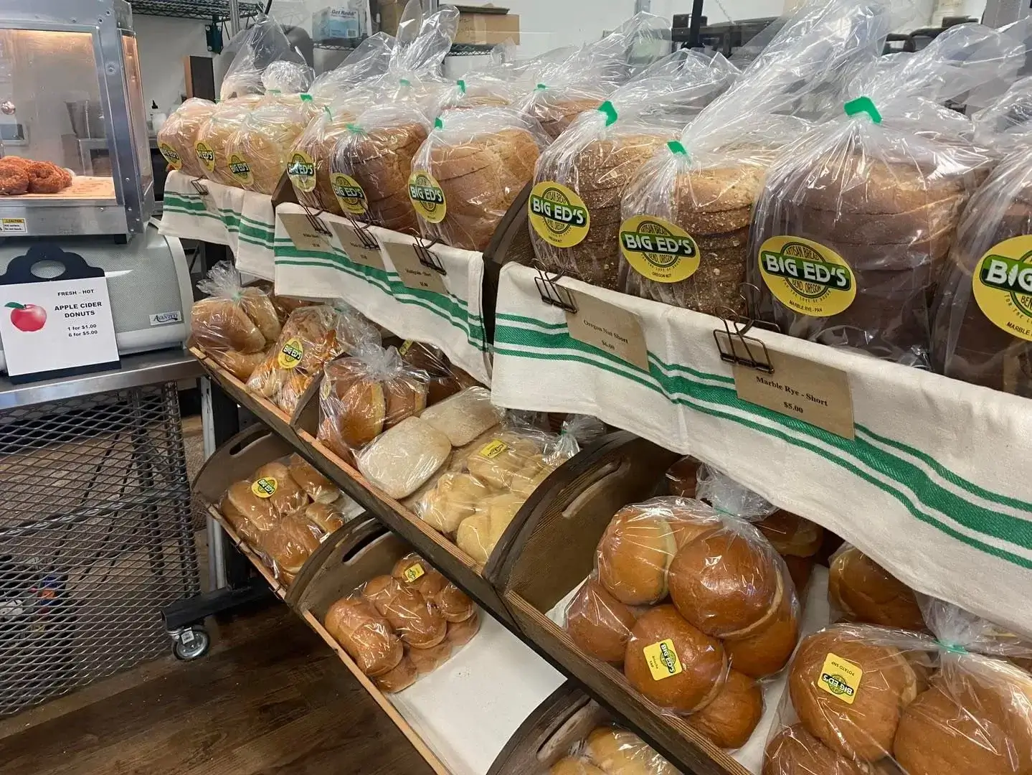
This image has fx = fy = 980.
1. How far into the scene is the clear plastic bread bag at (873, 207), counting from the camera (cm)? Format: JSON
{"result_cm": 67.1}
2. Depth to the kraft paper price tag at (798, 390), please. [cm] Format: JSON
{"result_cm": 73.0}
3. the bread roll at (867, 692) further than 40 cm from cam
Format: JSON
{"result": true}
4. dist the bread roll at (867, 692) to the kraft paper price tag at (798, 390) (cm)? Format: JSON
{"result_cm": 25.4}
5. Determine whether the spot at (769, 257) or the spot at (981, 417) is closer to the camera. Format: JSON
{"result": "spot at (981, 417)"}
